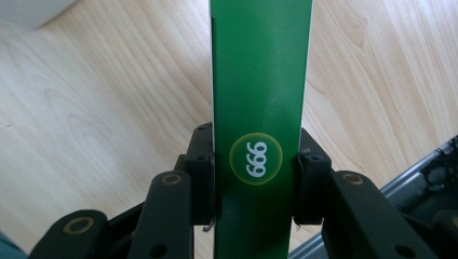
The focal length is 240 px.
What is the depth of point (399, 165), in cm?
29.2
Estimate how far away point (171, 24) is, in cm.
21.8
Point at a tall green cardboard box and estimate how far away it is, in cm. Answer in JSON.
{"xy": [259, 27], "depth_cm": 6.9}
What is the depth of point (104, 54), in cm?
21.4
